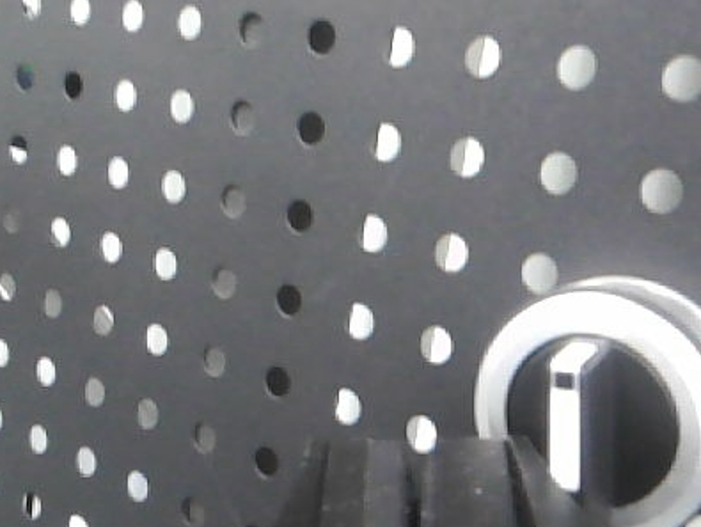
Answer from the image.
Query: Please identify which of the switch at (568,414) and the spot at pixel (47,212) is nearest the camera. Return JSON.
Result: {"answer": "switch at (568,414)"}
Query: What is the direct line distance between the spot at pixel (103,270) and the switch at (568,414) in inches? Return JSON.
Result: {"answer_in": 4.5}
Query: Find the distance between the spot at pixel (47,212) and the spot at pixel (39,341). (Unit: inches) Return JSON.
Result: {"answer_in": 1.2}
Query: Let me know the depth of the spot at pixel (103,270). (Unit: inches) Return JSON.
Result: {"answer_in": 7.7}
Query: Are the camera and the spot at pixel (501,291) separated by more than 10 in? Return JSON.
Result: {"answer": false}
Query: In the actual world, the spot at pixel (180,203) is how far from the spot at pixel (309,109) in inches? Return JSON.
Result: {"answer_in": 1.4}
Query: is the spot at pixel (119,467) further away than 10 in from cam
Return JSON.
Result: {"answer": false}
